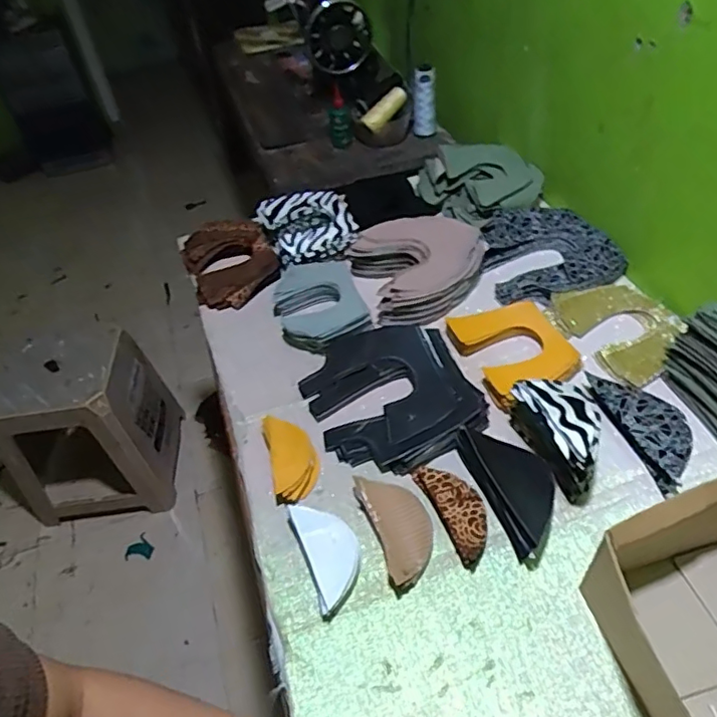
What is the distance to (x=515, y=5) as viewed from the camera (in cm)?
90.3

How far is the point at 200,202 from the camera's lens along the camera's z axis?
8.416 feet

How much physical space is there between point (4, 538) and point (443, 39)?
152.7cm

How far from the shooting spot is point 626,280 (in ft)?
2.720

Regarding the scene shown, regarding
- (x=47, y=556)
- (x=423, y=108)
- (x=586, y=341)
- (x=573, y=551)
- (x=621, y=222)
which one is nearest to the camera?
(x=573, y=551)

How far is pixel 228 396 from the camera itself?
74.9 cm

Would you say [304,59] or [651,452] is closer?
[651,452]

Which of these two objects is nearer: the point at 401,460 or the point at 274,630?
the point at 274,630

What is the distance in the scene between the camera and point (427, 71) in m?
1.108

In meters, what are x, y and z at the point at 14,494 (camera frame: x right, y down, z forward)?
(-0.896, 0.354, 1.504)

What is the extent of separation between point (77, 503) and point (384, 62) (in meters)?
1.232

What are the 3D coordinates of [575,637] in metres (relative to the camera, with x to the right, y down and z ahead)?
(0.197, 0.253, 0.524)

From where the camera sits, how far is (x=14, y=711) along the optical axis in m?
0.288

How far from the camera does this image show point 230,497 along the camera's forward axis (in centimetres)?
148.8

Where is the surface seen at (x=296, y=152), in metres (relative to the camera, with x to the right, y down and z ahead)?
(-0.127, -0.423, 1.183)

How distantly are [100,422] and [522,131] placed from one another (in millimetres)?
1021

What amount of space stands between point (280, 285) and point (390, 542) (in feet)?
1.438

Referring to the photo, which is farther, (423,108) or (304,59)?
(304,59)

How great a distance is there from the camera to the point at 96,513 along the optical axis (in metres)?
1.427

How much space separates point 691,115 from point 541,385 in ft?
1.199

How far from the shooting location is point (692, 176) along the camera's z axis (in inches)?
27.26

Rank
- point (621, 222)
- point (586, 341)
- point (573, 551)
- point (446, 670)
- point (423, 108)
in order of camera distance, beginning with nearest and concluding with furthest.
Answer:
1. point (446, 670)
2. point (573, 551)
3. point (586, 341)
4. point (621, 222)
5. point (423, 108)

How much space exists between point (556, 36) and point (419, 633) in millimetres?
829
